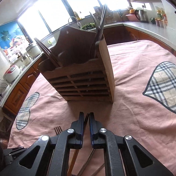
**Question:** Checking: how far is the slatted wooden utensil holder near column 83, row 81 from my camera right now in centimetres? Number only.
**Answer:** 16.2

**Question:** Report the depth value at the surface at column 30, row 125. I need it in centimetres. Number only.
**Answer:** 22.5

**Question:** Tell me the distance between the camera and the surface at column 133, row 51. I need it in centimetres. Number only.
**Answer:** 31.2

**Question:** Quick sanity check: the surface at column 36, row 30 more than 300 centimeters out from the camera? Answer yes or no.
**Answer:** No

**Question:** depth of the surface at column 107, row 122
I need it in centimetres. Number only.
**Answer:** 16.1

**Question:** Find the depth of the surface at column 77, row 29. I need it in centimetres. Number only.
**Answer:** 14.1

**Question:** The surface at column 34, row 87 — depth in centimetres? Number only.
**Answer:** 41.6

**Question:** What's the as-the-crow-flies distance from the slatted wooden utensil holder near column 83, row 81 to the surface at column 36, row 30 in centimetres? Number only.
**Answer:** 244.7

